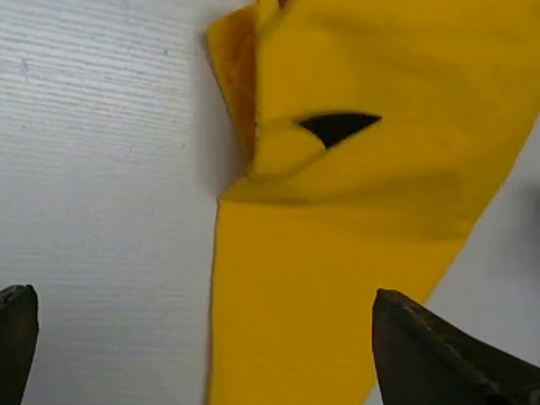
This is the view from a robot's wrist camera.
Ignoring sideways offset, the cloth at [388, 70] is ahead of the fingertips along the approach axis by 0.20 m.
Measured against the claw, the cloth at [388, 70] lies right.
